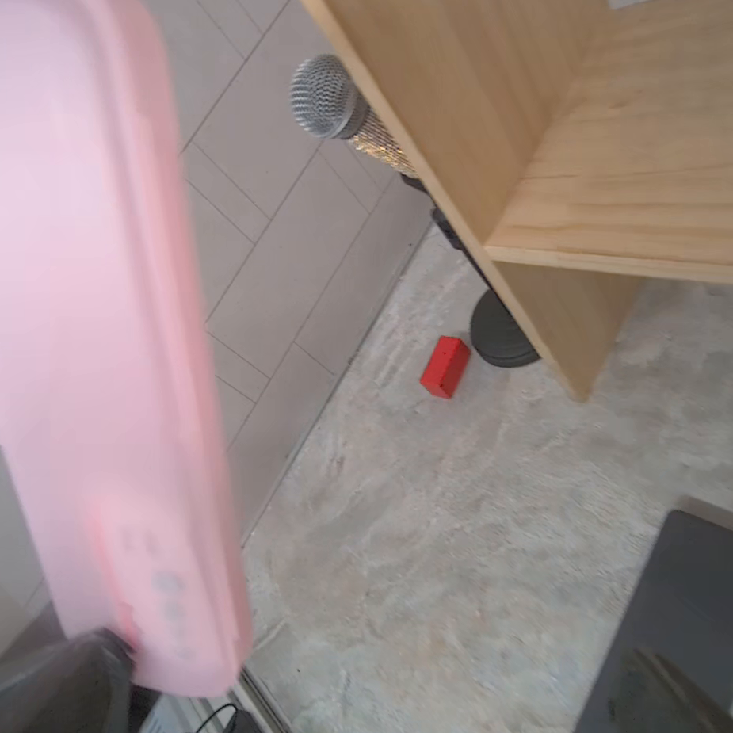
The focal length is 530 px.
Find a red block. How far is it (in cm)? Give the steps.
Pixel: (451, 357)
Endpoints: (433, 394), (459, 339)
Apparent size = sqrt((459 - 433)^2 + (394 - 339)^2) = 61 px
Physical size ≈ 6.4 cm
Distance = focal length * physical size / apparent size = 530 * 6.4 / 61 = 55.6 cm
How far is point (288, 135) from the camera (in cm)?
69.8
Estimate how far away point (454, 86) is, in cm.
30.9
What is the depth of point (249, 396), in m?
0.750
